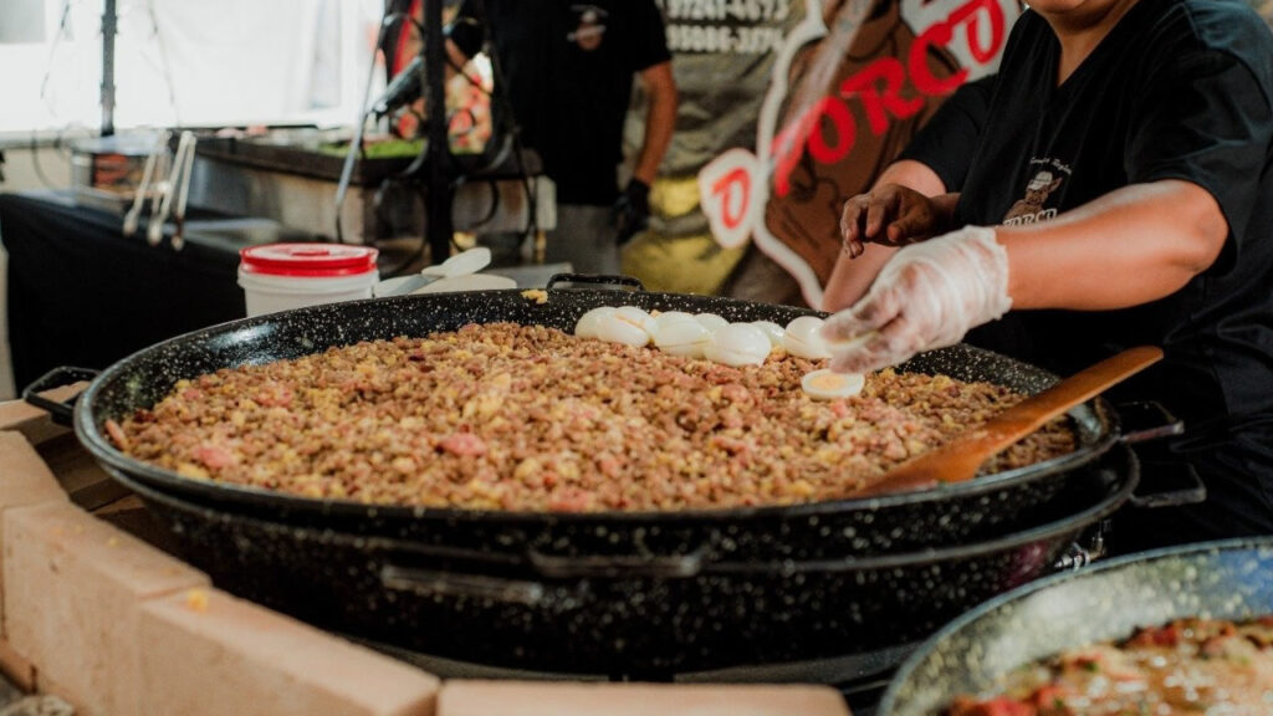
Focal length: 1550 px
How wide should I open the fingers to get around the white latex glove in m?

~0.09 m

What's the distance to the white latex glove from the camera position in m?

~1.38 m

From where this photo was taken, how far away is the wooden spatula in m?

~1.44 m

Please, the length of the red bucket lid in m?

~0.17 m

